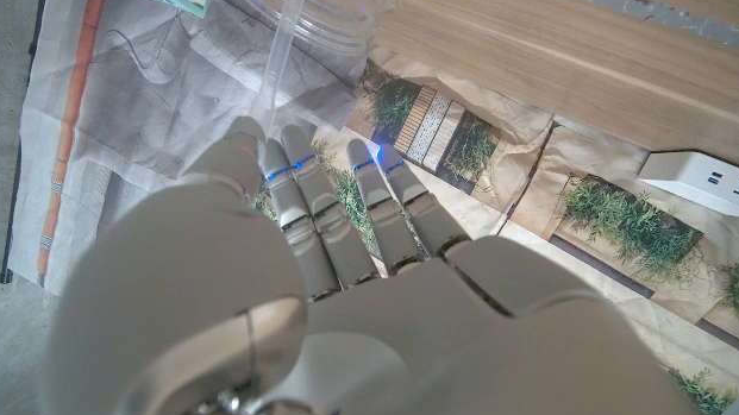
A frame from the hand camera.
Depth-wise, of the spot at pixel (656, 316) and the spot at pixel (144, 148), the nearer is the spot at pixel (656, 316).
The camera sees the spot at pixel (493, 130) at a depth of 488 millimetres.
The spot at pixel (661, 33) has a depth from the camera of 237 millimetres.
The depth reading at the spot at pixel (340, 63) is 524 millimetres.
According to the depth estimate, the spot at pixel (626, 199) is 467 millimetres from the camera.
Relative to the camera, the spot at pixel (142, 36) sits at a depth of 577 millimetres.
